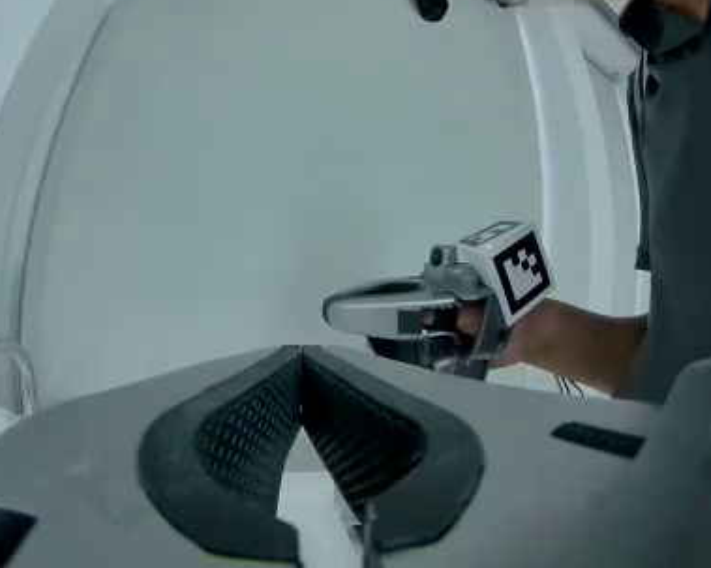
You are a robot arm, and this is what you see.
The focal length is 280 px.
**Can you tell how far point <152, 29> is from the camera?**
40.4 centimetres

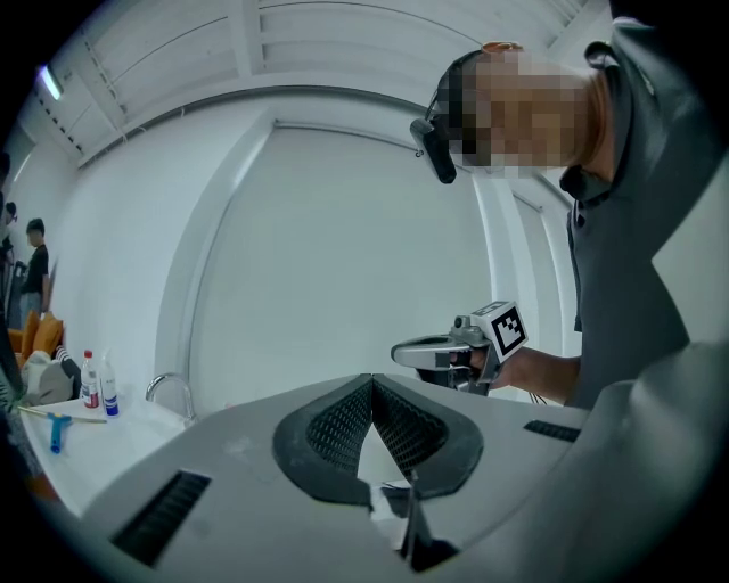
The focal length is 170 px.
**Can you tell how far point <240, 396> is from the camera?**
54.6 centimetres

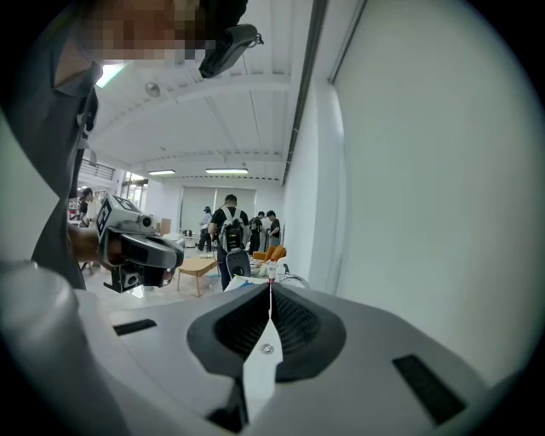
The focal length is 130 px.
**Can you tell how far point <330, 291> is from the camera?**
69.6 centimetres

